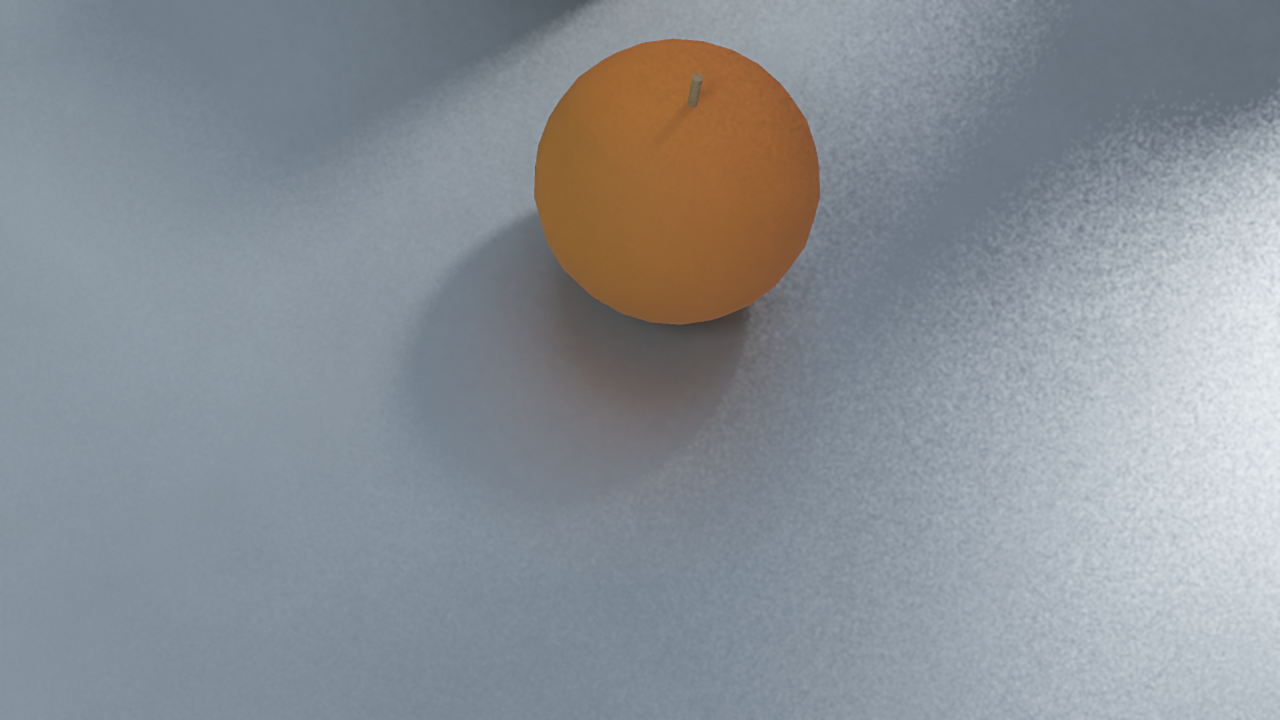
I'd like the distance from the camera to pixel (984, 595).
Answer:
Its depth is about 34.4 inches.
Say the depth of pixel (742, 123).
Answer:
That's 34.0 inches.
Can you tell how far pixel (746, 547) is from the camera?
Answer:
Roughly 34.4 inches from the viewpoint.
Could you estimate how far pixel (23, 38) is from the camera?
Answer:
Pixel (23, 38) sits about 36.7 inches away.
